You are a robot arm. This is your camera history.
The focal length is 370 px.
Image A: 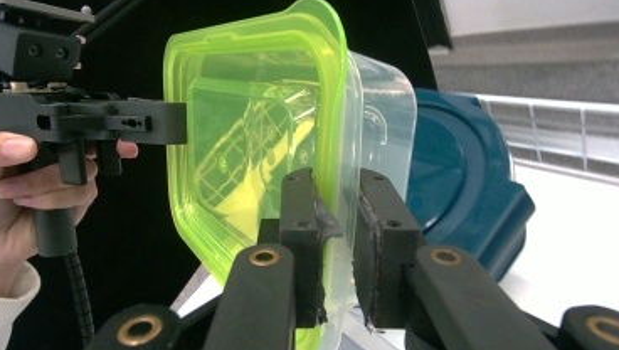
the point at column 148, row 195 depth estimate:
1112 millimetres
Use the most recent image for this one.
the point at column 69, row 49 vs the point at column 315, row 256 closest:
The point at column 315, row 256
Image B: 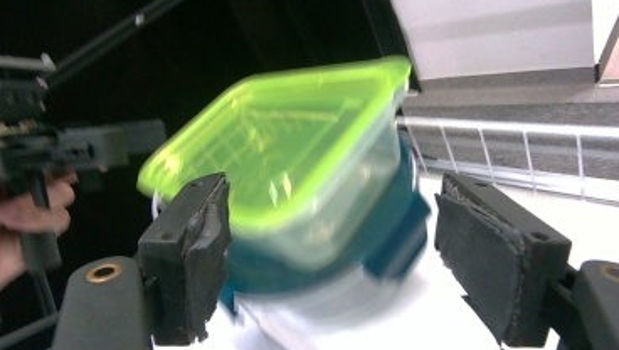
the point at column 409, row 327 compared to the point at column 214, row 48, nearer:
The point at column 409, row 327
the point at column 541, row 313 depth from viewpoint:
72 millimetres
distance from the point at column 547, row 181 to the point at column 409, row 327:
262 millimetres
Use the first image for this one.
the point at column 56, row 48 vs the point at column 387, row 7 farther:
The point at column 387, row 7
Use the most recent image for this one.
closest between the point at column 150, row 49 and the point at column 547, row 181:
The point at column 547, row 181
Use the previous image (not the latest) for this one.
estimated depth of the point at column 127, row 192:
1070 millimetres
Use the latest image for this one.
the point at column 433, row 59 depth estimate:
937 millimetres
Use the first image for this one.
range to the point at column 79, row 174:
210 millimetres
